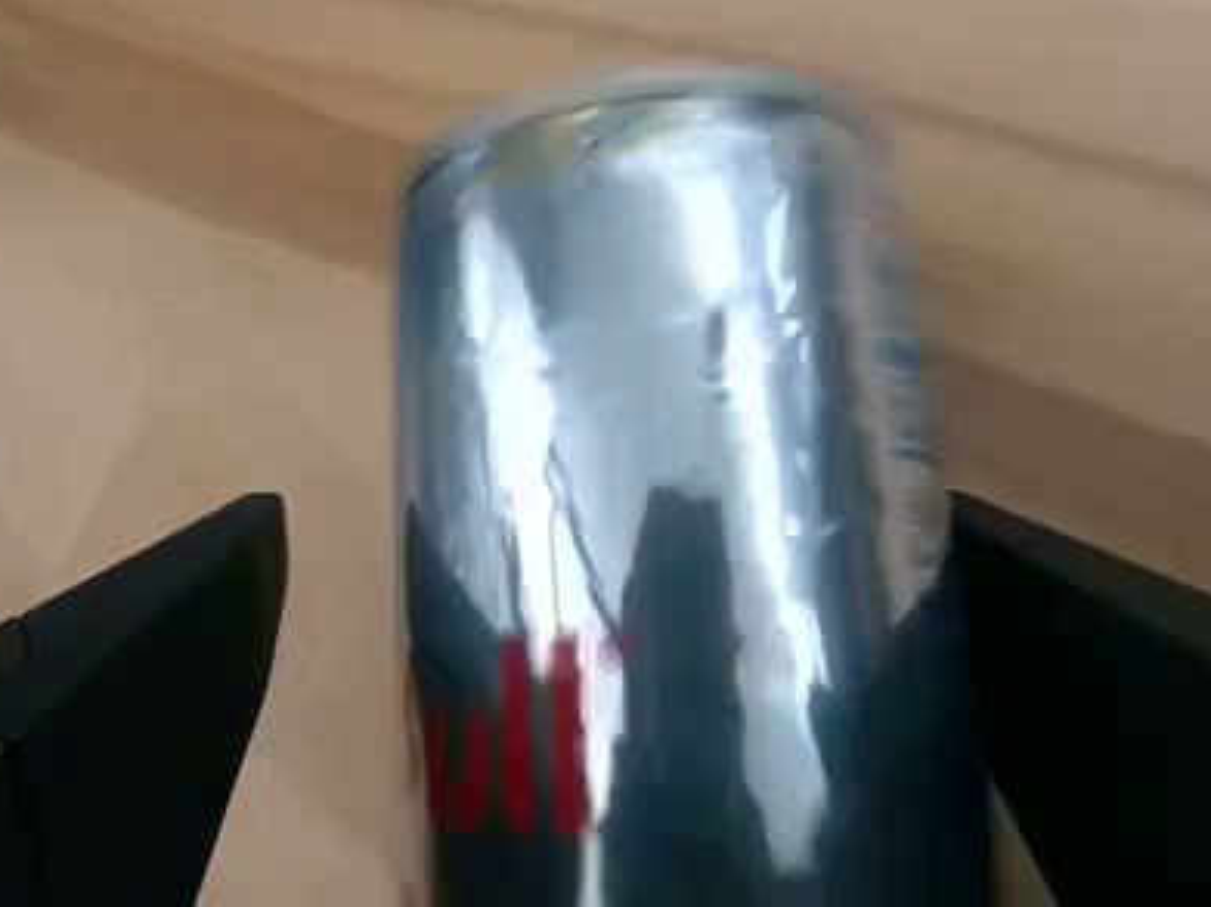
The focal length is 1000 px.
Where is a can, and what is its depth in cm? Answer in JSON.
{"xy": [686, 623], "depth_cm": 8.1}
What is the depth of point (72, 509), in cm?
18.1
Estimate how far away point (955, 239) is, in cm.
12.5
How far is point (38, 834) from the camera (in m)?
0.06
